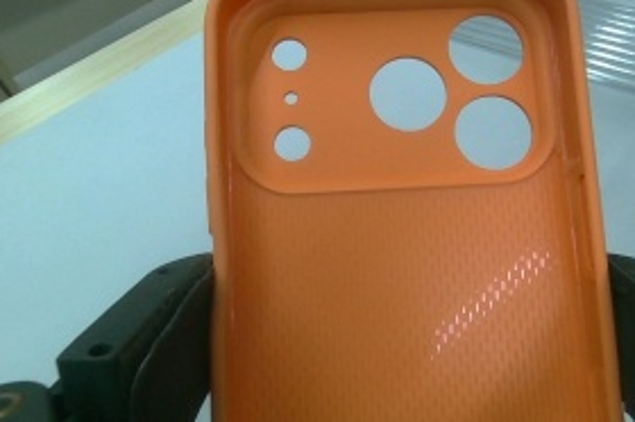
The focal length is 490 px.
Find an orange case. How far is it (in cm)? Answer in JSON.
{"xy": [416, 375], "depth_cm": 8.8}
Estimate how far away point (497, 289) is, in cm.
9.0
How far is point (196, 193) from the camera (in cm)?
27.3
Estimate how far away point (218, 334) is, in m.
0.085
